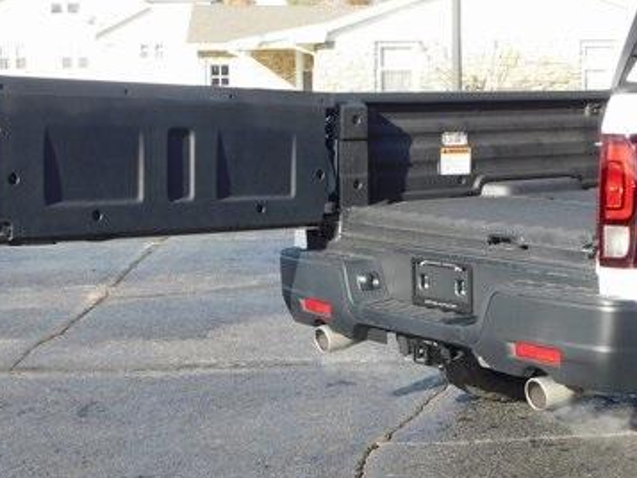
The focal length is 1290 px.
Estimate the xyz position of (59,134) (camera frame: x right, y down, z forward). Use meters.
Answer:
(-0.90, -0.36, 4.56)

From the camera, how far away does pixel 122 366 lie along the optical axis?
7.51 meters

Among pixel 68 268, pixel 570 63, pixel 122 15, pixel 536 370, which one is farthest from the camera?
pixel 122 15

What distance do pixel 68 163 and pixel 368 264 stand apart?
1.29m

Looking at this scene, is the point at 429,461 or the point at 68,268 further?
the point at 68,268

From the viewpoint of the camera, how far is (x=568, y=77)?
32032 millimetres

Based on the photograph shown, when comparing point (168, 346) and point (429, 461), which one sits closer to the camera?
point (429, 461)

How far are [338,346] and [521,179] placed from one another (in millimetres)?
1305

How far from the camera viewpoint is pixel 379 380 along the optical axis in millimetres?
6899

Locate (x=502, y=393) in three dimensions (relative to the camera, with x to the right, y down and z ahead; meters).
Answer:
(0.85, 0.71, 5.91)

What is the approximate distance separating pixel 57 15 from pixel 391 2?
38.4 meters

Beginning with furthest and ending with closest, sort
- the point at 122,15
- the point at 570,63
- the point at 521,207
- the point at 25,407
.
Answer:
the point at 122,15
the point at 570,63
the point at 25,407
the point at 521,207

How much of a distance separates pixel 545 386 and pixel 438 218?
0.93m

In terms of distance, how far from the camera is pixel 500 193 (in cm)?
588

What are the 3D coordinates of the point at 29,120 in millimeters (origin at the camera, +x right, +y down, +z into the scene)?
(-983, -404, 4481)

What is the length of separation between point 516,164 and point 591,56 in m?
27.1

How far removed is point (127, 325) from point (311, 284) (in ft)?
12.2

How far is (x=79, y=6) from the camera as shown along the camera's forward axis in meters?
66.9

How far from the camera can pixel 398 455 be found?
552cm

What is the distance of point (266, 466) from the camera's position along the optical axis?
5.44 metres

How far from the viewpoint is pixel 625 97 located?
4283mm

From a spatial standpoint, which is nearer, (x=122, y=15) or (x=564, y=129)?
(x=564, y=129)

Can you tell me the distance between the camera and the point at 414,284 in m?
5.04
